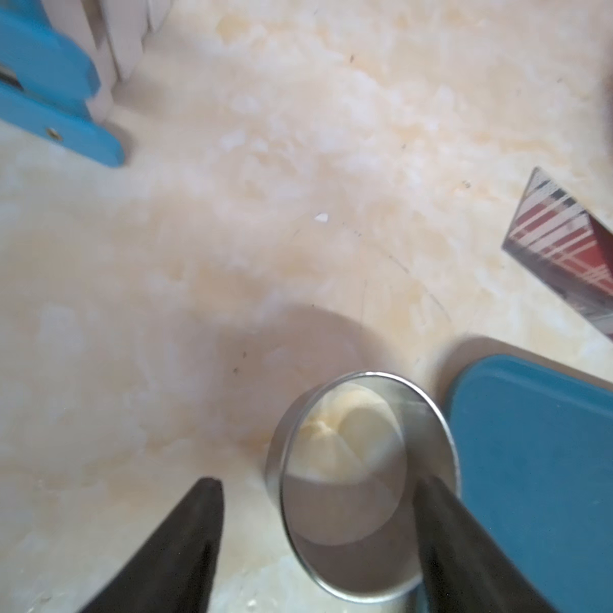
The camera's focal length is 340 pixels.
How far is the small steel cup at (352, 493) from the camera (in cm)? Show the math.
Actual size ≈ 7.4 cm
Opposite edges: (282, 522), (455, 451)
Size in the image = sqrt((455 - 282)^2 + (522 - 451)^2) = 187 px
Distance = focal length * actual size / size in the image = 340 * 7.4 / 187 = 13.5 cm
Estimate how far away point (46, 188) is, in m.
0.142
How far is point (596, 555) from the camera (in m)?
0.171
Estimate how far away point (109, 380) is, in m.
0.133
